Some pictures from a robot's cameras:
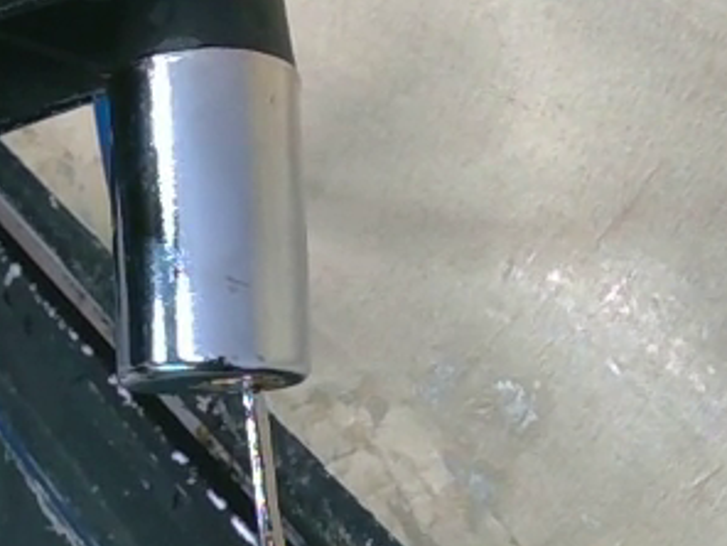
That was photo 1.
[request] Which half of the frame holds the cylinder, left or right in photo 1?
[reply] left
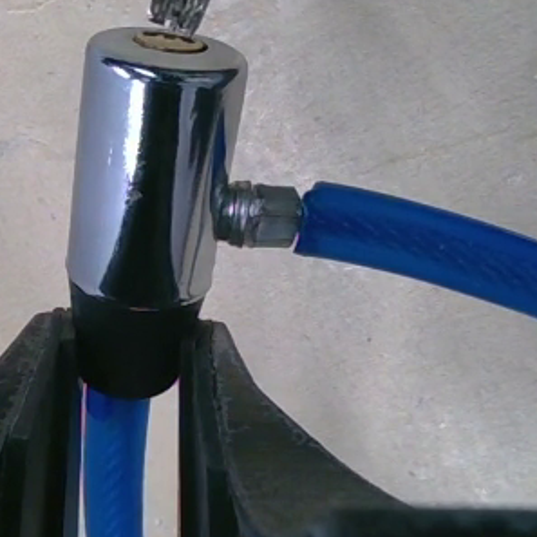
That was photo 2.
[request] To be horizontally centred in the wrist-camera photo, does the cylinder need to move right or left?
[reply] right
